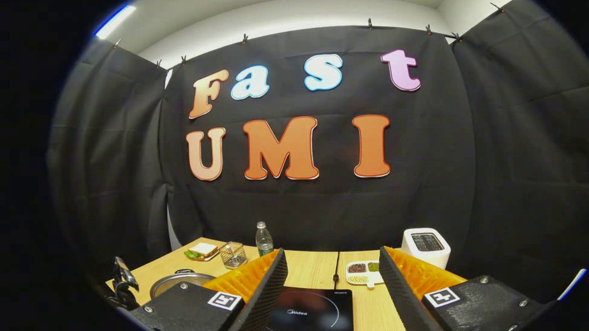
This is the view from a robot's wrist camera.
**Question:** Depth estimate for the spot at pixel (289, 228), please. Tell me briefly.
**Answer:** The camera is 91.9 cm from the spot at pixel (289, 228).

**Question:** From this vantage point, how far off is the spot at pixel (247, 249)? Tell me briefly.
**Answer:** About 86.8 cm.

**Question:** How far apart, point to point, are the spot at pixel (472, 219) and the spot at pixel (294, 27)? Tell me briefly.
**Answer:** My estimate is 171.9 cm.

